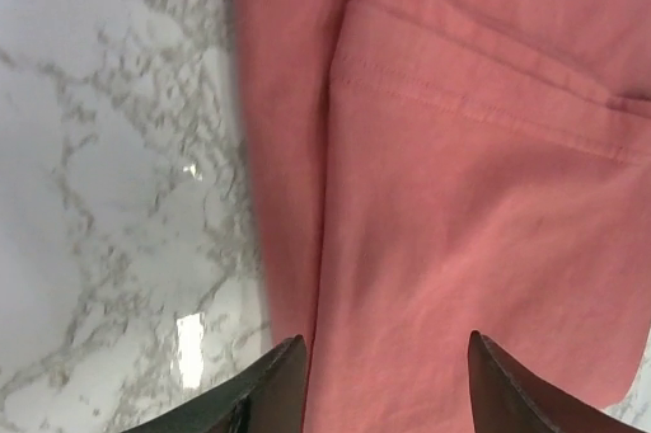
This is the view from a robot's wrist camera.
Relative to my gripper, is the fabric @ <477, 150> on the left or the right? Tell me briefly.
Right, I think.
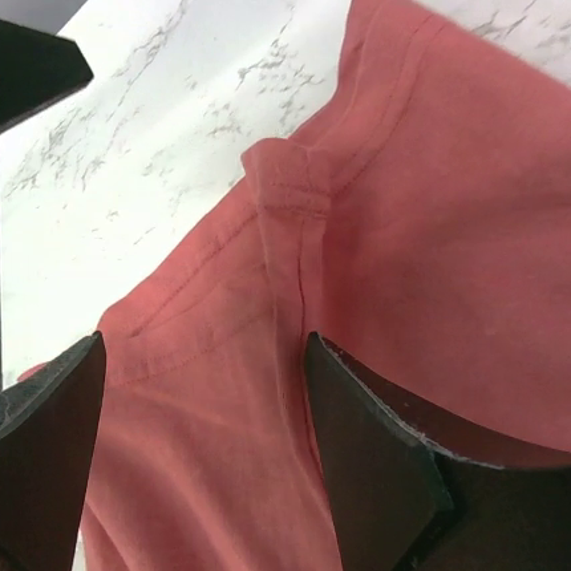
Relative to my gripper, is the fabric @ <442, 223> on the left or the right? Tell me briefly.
Right, I think.
